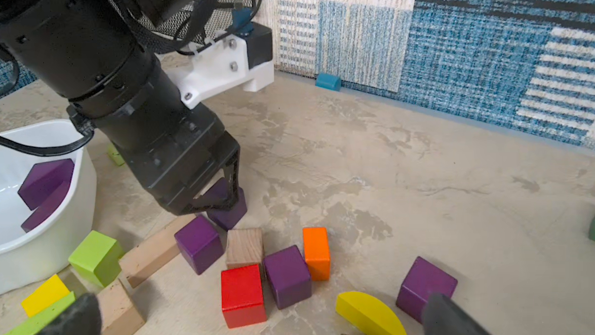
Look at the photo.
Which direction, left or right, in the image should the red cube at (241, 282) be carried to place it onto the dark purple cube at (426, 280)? right
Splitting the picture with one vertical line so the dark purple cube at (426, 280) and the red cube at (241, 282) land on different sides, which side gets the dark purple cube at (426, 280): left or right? right
